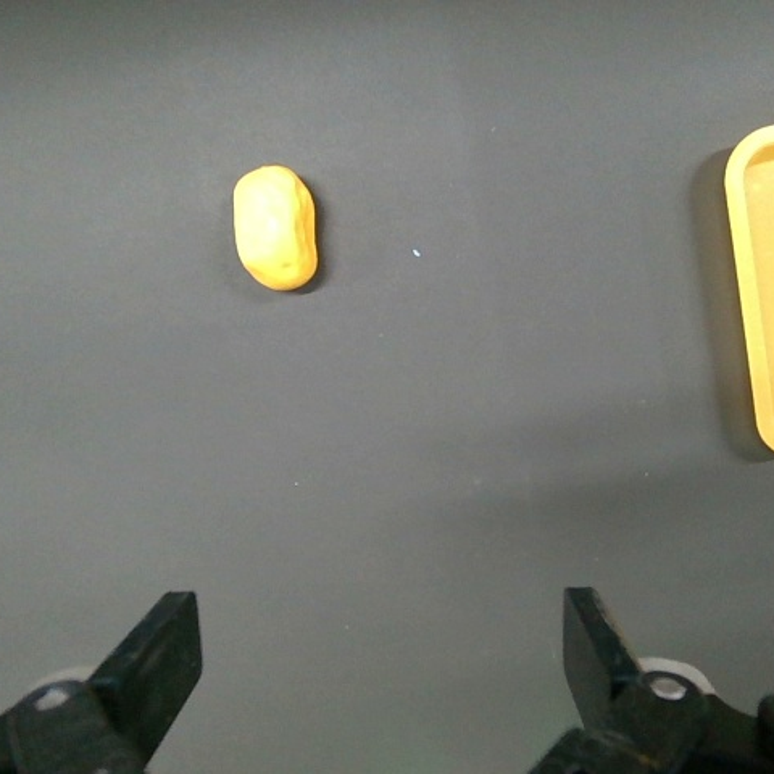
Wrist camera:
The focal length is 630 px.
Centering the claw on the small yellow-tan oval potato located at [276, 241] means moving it 0.100 metres left and 0.150 metres up.
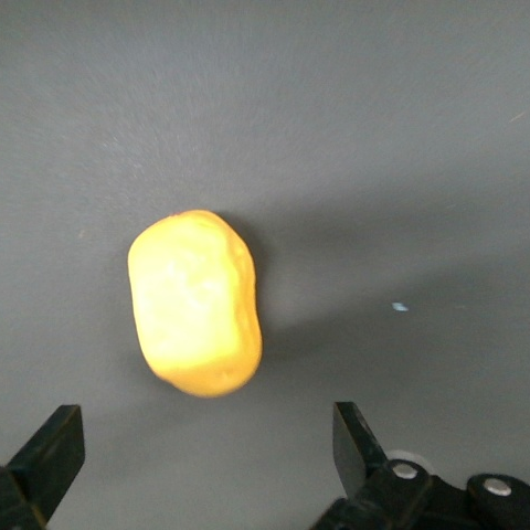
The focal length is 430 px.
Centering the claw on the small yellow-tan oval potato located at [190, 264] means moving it 0.010 metres left and 0.062 metres up.
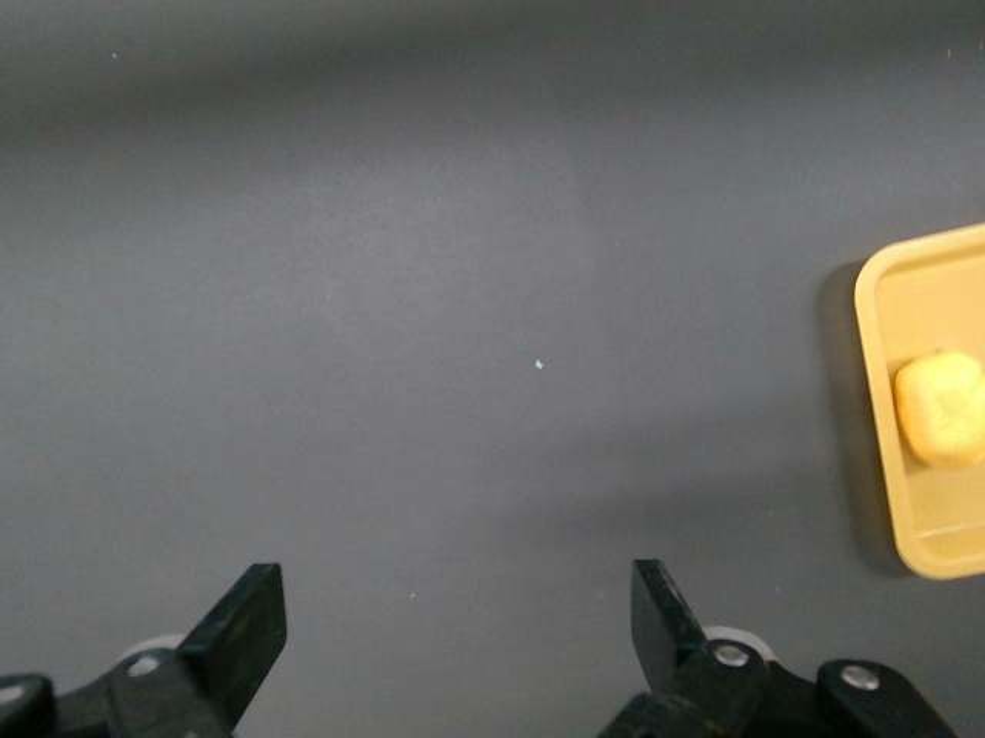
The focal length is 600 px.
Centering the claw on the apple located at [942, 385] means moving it 0.333 metres right and 0.032 metres up.
